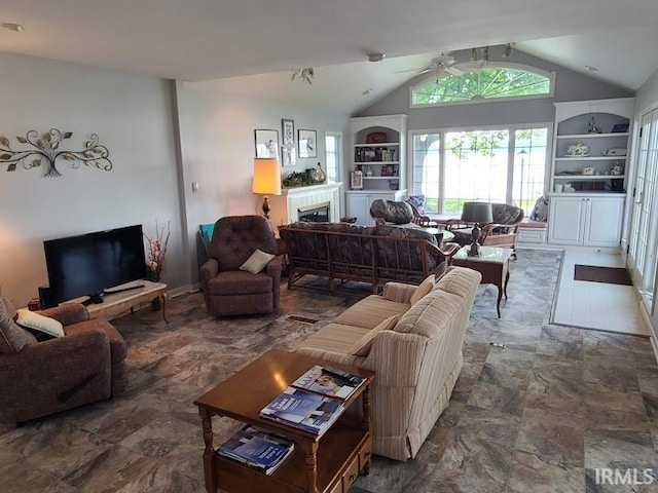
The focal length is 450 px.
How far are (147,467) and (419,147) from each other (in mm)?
8071

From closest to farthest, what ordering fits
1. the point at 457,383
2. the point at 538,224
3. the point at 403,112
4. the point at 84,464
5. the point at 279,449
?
the point at 279,449 < the point at 84,464 < the point at 457,383 < the point at 538,224 < the point at 403,112

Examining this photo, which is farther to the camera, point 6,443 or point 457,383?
point 457,383

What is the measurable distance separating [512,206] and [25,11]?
655 centimetres

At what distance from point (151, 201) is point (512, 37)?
3.96 metres

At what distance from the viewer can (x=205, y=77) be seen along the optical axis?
5051 millimetres

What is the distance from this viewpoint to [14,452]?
2.61 metres

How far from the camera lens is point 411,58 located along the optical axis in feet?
25.9

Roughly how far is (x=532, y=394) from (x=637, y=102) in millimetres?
5738

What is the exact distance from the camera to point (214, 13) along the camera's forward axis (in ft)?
9.40

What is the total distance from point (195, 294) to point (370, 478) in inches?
151

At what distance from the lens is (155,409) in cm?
302

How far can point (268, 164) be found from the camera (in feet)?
19.7

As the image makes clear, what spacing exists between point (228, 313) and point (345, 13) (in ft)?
9.91

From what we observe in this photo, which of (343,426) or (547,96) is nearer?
(343,426)

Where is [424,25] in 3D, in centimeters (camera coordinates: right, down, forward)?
(69, -160, 326)

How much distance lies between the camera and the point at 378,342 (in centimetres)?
220

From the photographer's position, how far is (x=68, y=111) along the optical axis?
13.8ft

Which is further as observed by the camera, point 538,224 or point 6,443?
point 538,224

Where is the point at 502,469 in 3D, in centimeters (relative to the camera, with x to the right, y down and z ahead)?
(91, 117, 237)

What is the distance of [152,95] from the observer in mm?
5016

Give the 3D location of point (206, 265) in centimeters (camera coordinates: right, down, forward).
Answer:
(-129, 20, 477)

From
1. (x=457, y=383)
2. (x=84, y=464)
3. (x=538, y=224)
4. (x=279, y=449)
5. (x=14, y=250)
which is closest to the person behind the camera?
(x=279, y=449)
